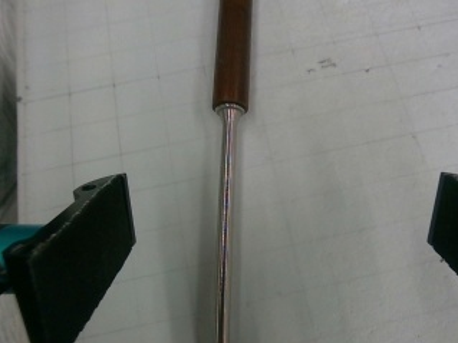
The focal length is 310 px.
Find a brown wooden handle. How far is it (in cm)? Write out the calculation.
Position in the image: (230, 83)
Edge pixels: (217, 53), (248, 55)
Apparent span = √((248 - 217)² + (55 - 53)²) = 31 px
Physical span ≈ 1.6 cm
Distance = focal length × physical span / apparent span = 310 × 1.6 / 31 = 16.0 cm
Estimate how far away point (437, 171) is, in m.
0.145
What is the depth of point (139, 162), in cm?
15.2
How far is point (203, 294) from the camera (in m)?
0.134
